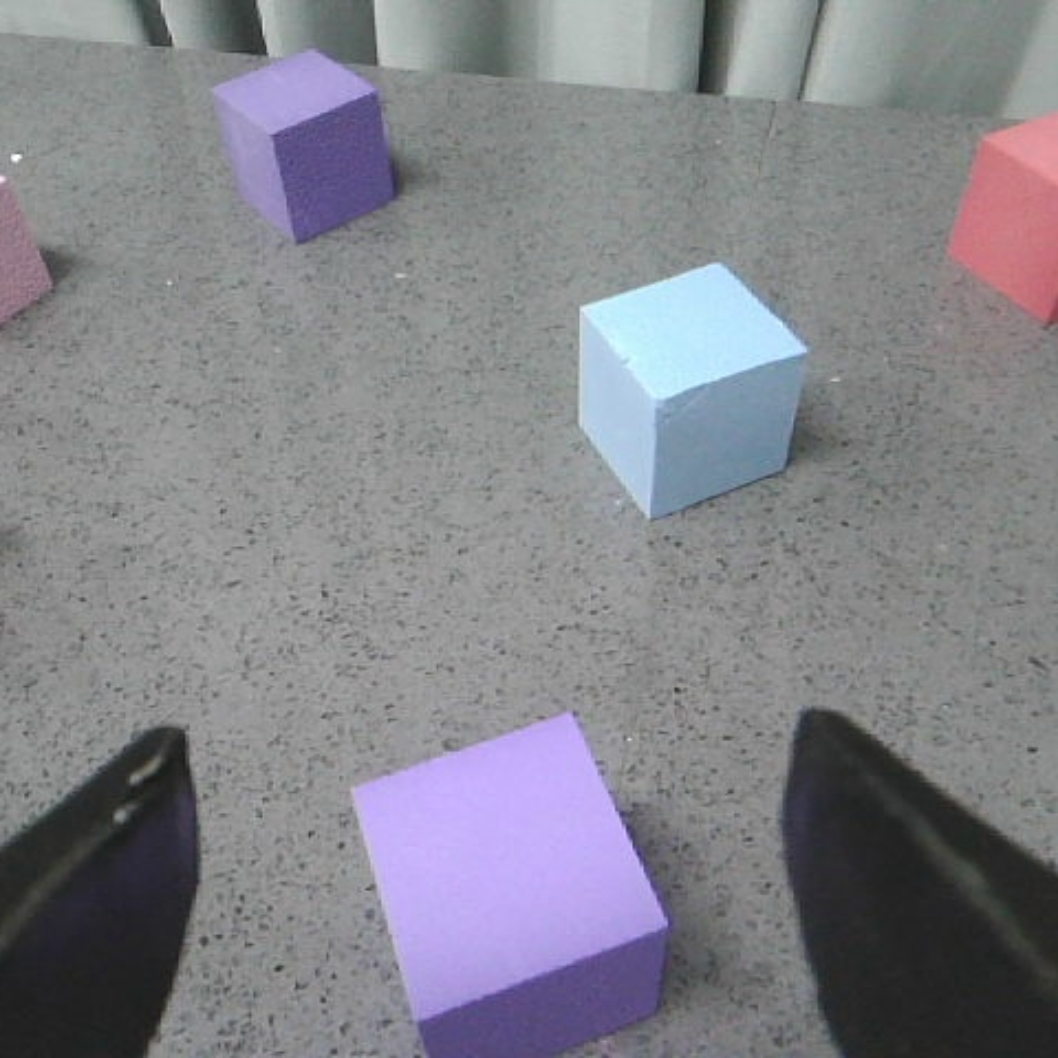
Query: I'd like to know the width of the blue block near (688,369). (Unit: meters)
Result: Just about 0.093 m.
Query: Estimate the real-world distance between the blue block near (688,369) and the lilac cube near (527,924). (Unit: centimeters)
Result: ~19.8 cm
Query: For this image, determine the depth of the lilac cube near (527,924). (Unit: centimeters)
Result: It's roughly 24.9 cm from the lens.
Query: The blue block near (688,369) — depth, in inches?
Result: Roughly 14.7 in.
